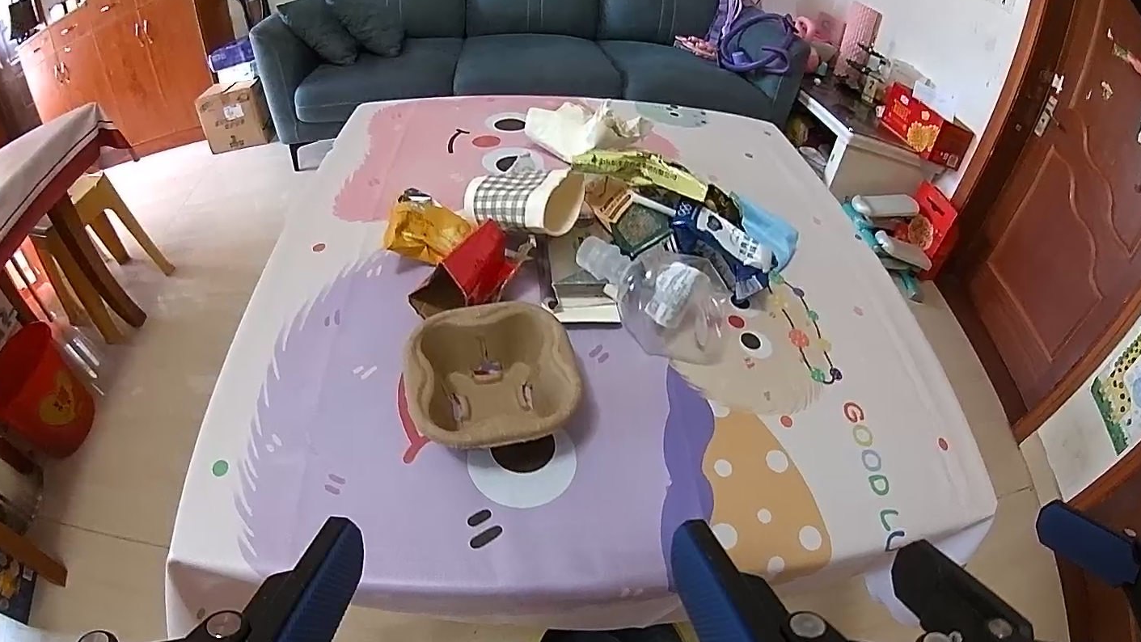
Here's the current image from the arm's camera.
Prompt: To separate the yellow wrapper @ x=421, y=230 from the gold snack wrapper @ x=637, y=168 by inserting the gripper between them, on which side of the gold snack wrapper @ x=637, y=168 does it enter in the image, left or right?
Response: left

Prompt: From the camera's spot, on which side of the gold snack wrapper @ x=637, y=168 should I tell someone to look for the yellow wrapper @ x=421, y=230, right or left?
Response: left

